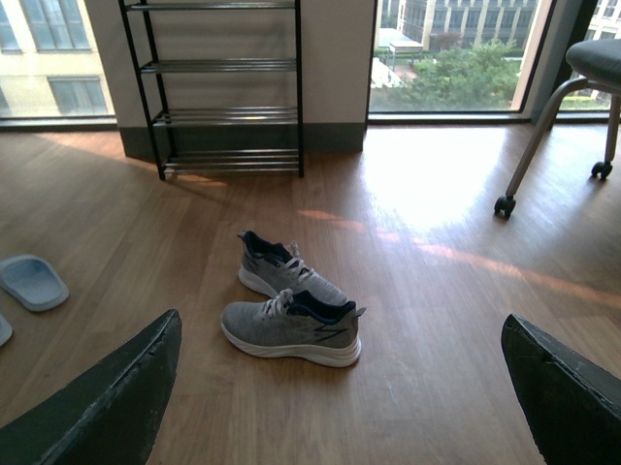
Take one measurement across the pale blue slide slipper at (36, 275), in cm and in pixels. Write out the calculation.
True size ≈ 10.6 cm
Edges: (17, 299), (47, 262)
Size in the image = √((47 - 17)² + (299 - 262)²) = 48 px
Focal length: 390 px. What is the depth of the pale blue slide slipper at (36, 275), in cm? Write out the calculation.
Distance = focal length × true size / size in the image = 390 × 10.6 / 48 = 86.1 cm
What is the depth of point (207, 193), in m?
1.228
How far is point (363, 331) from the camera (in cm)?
74.3
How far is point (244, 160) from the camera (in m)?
1.439
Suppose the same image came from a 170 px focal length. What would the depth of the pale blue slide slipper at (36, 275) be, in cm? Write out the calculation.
Distance = focal length × true size / size in the image = 170 × 10.6 / 48 = 37.5 cm
